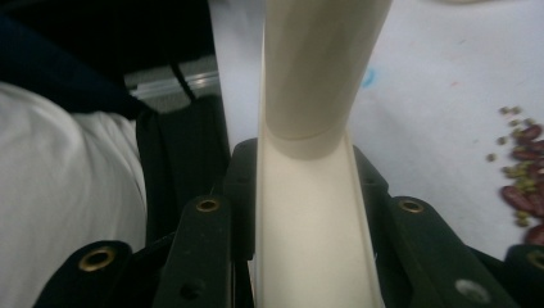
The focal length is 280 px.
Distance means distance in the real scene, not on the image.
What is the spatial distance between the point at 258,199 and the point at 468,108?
198mm

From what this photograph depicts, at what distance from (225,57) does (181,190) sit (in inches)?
5.14

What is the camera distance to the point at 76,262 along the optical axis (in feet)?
0.19

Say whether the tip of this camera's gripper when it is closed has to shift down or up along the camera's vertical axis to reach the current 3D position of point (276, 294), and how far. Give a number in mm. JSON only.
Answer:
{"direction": "down", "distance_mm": 25}

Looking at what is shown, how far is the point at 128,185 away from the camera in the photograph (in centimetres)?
21.6

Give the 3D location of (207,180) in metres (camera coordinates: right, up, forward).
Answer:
(-0.055, -0.023, 0.239)

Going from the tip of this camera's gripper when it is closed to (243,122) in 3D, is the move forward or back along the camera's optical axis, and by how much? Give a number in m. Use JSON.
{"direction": "forward", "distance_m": 0.098}

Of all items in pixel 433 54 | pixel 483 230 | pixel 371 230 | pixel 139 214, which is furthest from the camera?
pixel 433 54

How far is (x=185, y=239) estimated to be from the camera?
0.199 ft

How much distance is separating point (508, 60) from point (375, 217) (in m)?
0.25

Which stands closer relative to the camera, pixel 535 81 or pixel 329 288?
pixel 329 288

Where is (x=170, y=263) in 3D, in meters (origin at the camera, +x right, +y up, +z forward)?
(-0.020, -0.021, 0.054)

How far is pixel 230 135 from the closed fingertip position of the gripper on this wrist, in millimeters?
103

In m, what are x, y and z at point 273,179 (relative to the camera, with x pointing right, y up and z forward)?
(0.001, -0.007, 0.082)

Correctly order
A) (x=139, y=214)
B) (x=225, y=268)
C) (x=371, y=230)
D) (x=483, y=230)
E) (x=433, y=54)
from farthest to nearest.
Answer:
1. (x=433, y=54)
2. (x=139, y=214)
3. (x=483, y=230)
4. (x=371, y=230)
5. (x=225, y=268)

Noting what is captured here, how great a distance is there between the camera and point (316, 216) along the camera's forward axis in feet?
0.24

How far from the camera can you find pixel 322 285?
0.207 ft

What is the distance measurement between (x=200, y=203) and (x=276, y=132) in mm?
33

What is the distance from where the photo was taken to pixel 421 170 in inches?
6.85

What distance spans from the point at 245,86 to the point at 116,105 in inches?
6.20

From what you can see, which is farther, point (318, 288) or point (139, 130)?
point (139, 130)

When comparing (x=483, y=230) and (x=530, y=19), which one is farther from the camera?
(x=530, y=19)

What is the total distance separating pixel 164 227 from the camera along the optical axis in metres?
0.20

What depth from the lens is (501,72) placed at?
0.22 m

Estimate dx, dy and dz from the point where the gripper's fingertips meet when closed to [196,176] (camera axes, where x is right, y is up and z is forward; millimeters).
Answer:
(-74, -13, 130)

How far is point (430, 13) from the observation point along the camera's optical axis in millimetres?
282

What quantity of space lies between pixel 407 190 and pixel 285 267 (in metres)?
0.13
